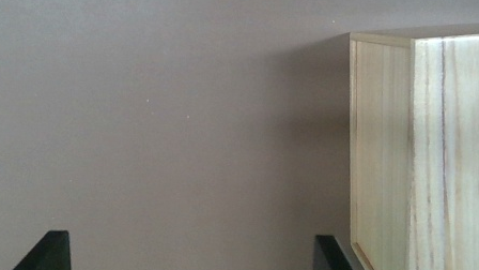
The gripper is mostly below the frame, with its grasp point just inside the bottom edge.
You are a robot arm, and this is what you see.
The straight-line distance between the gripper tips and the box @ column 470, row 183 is 391 mm.
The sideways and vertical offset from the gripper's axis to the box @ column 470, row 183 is 278 mm to the right and 48 mm down.
